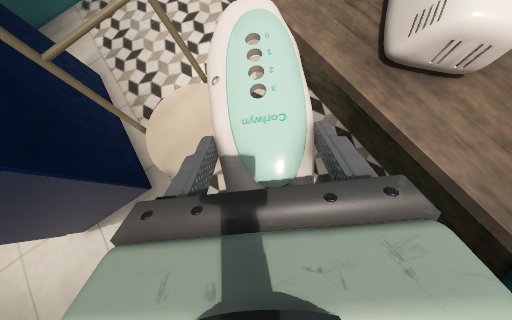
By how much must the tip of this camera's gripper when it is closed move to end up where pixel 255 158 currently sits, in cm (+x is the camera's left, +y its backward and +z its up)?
(0.7, 2.5, -1.7)

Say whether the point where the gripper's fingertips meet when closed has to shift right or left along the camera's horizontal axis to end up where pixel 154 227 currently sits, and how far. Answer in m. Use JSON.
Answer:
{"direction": "left", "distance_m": 0.044}

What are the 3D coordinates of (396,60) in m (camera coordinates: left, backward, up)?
(-0.200, -0.274, 0.142)

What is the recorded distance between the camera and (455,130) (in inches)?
10.11

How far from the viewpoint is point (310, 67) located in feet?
3.774

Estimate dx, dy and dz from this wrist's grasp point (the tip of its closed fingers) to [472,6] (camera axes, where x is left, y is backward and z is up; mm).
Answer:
(-220, -38, 143)

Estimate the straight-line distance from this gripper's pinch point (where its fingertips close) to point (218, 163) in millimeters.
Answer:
462

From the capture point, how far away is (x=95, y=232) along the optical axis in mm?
1080

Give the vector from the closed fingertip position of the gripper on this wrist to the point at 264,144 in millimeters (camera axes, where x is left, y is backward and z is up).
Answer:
(1, 24, -7)

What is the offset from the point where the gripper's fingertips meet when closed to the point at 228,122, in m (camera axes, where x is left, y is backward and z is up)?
(0.028, 0.011, 0.012)

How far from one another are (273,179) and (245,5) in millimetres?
167

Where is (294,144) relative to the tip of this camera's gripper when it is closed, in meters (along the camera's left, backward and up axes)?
(-0.021, 0.025, -0.007)

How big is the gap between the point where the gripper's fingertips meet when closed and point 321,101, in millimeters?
1046

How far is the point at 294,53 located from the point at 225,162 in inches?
4.21

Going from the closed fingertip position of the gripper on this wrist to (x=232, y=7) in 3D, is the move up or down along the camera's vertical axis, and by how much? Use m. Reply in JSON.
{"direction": "up", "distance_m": 0.127}

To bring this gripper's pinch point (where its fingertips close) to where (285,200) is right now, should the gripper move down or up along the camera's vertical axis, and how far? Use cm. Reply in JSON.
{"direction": "down", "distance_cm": 3.3}

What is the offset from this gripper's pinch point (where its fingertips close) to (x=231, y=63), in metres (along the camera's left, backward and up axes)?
(0.027, 0.005, 0.062)

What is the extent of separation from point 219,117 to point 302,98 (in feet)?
0.221

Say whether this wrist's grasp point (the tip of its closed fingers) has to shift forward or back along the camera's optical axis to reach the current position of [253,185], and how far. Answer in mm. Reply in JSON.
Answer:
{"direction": "back", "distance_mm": 24}

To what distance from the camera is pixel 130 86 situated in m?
1.288
